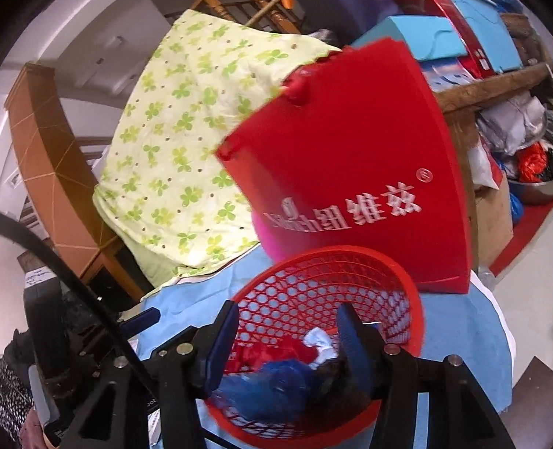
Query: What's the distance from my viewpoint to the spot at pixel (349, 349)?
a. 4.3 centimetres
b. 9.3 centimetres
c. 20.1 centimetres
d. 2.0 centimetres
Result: b
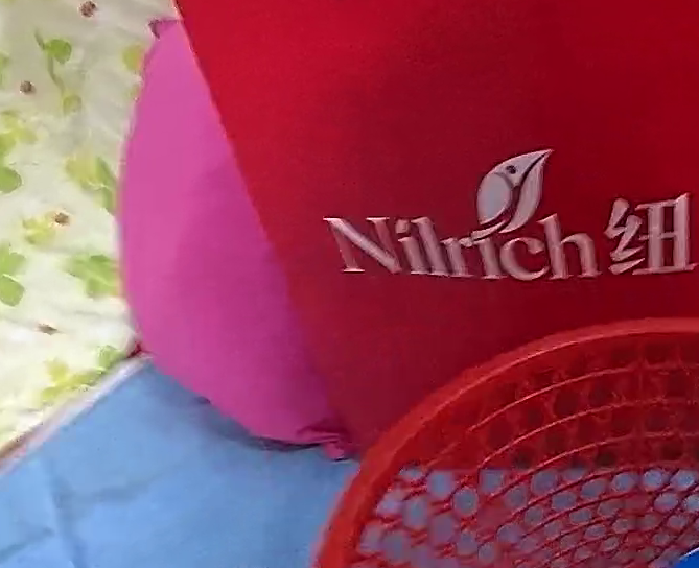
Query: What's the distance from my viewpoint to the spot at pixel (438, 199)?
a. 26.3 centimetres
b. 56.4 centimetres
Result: a
